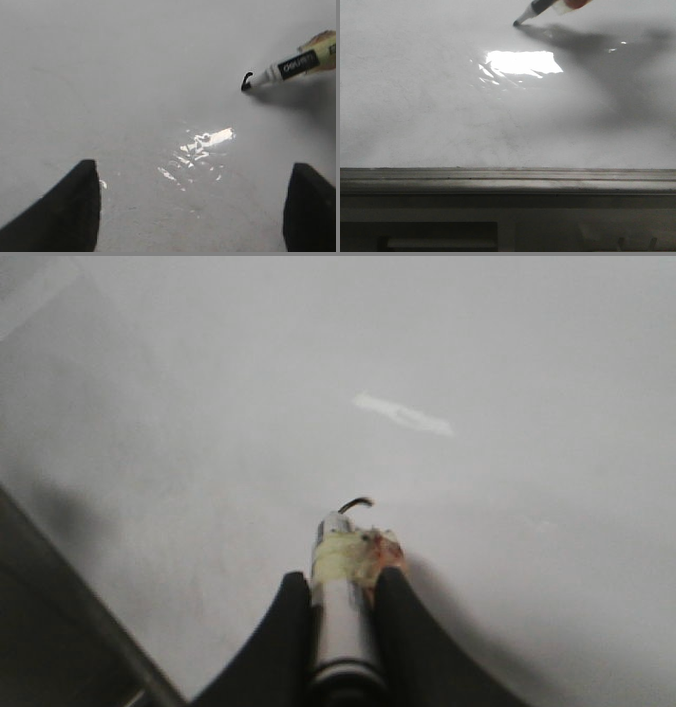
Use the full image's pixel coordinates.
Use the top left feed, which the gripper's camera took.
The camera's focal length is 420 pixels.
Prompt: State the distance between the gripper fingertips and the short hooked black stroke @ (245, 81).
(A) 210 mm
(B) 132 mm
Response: (A) 210 mm

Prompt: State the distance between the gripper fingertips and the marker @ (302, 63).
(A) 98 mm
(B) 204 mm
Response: (B) 204 mm

